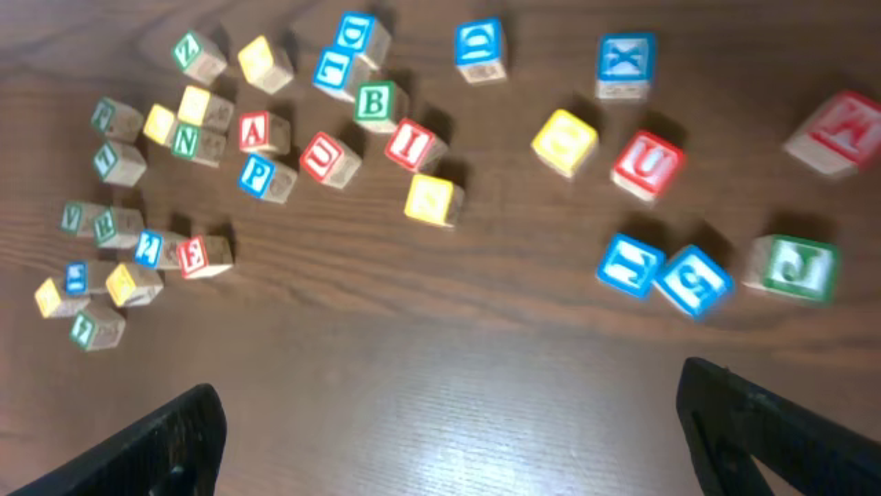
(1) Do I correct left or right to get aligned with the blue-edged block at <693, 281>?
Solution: right
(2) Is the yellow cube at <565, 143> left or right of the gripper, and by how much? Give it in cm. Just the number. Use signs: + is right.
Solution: 8.1
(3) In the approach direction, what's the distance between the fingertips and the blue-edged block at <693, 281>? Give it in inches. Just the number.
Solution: 6.0
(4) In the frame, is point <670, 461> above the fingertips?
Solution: no
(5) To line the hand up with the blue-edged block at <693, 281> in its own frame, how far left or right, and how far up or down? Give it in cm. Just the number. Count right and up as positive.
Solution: 14.6, -5.3
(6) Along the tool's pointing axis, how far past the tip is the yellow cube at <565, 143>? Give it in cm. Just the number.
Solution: 21.4
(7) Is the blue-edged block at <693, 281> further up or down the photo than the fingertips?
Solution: up
